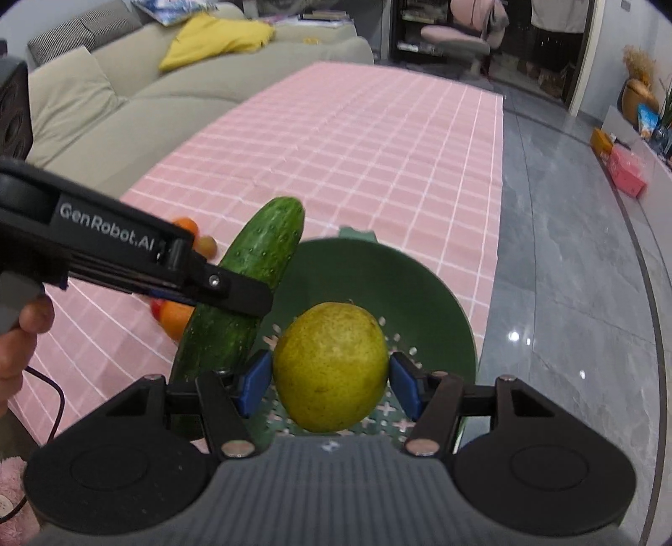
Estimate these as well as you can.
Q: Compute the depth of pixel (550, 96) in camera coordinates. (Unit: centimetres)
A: 203.1 centimetres.
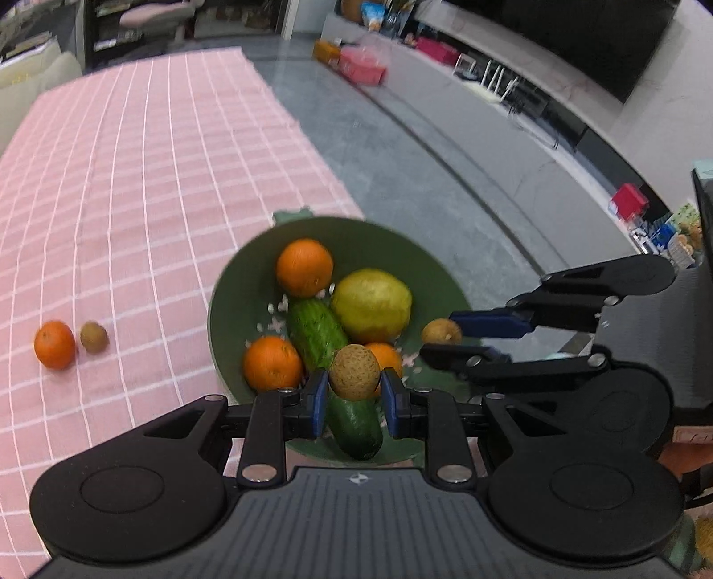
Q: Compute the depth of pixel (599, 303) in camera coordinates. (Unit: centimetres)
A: 12.9 centimetres.
